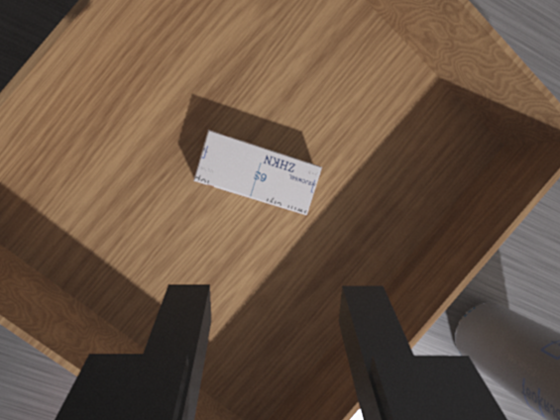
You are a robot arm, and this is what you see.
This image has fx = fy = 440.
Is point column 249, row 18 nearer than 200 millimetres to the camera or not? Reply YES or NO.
NO
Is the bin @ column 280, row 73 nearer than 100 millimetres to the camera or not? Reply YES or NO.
NO
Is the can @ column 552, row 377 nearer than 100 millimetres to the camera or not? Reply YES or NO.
NO
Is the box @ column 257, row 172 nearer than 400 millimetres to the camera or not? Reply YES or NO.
YES
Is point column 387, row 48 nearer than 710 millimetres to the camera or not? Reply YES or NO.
YES
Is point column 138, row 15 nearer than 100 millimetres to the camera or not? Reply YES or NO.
NO
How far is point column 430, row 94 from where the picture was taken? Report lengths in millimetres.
approx. 327 millimetres
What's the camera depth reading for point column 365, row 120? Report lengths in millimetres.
approx. 321 millimetres
